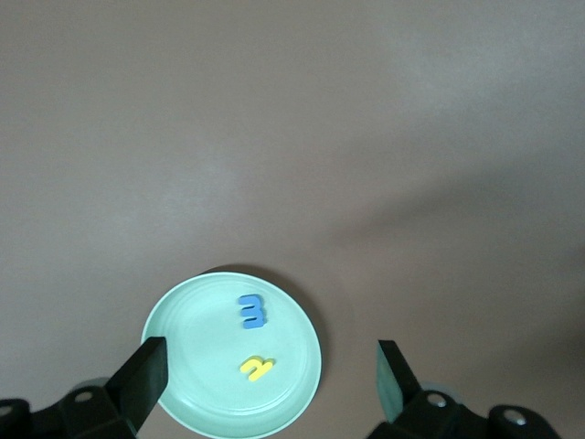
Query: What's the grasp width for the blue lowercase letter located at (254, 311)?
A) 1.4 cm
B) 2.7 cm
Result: B
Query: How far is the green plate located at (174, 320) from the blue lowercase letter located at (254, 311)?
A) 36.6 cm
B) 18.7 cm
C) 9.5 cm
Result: C
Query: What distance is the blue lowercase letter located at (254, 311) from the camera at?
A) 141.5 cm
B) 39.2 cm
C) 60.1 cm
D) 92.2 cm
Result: B
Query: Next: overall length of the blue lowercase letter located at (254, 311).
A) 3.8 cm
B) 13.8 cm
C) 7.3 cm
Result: A
